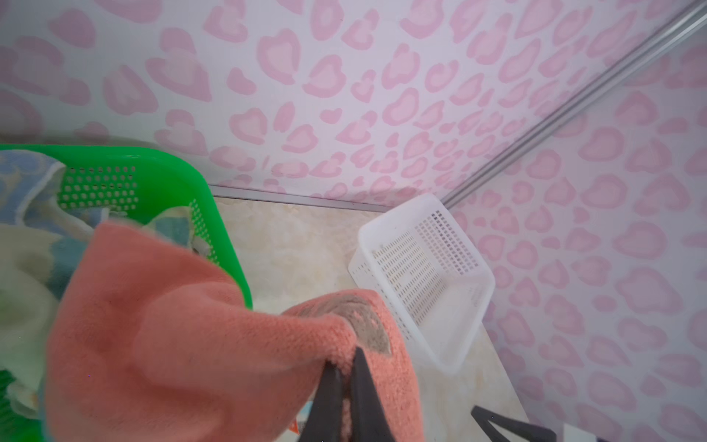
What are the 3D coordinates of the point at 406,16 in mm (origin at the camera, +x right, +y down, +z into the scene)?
(82, -251, 325)

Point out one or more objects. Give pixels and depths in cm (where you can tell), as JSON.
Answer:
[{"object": "coral towel", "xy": [183, 329]}, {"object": "green basket", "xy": [153, 163], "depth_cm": 30.8}]

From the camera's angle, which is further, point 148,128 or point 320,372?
point 148,128

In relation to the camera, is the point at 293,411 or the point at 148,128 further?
the point at 148,128

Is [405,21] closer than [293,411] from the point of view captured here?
No

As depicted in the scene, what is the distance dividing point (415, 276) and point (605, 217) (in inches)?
16.66

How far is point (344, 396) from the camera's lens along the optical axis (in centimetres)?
7.6

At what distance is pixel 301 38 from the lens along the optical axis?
12.16 inches

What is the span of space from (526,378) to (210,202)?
83.3 centimetres

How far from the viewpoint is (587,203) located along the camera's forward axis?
0.56 m

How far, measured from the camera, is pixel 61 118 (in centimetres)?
29.8

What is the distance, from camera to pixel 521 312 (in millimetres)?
657

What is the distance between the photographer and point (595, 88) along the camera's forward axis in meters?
0.54

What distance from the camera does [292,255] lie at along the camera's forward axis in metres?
0.46

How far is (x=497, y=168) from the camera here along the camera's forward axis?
0.69 m

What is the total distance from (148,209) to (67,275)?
145 mm

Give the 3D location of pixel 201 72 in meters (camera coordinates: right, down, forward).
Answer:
(-0.176, -0.170, 0.306)

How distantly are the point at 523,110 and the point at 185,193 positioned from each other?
0.69m
